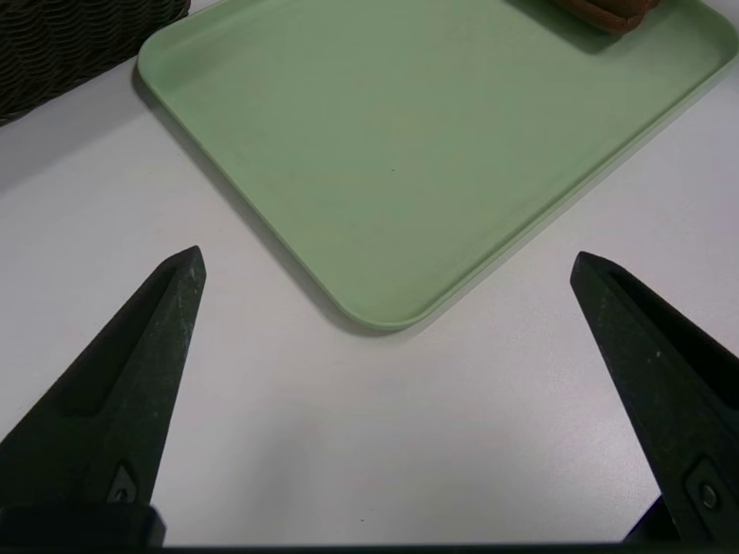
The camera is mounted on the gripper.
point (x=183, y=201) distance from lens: 30 centimeters
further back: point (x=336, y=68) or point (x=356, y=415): point (x=336, y=68)
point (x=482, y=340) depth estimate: 28 centimeters
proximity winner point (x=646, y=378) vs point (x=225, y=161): point (x=646, y=378)
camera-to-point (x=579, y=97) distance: 36 centimeters
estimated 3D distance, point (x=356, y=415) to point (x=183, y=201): 17 centimeters
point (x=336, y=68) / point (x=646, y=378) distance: 32 centimeters
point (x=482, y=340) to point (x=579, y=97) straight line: 20 centimeters
